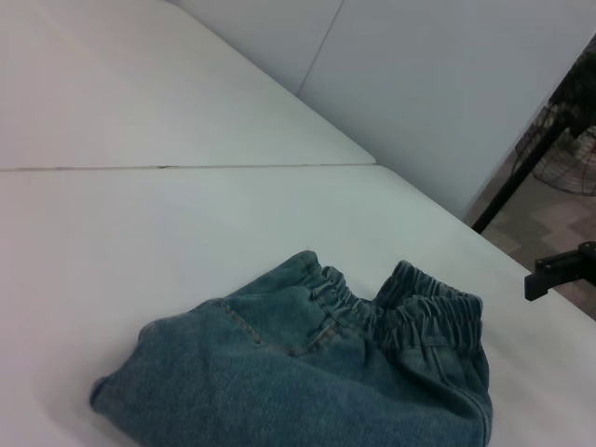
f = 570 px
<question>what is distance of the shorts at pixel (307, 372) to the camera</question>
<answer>35 cm</answer>
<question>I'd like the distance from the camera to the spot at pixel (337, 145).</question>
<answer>90 cm</answer>
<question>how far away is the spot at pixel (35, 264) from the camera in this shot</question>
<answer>37 cm</answer>
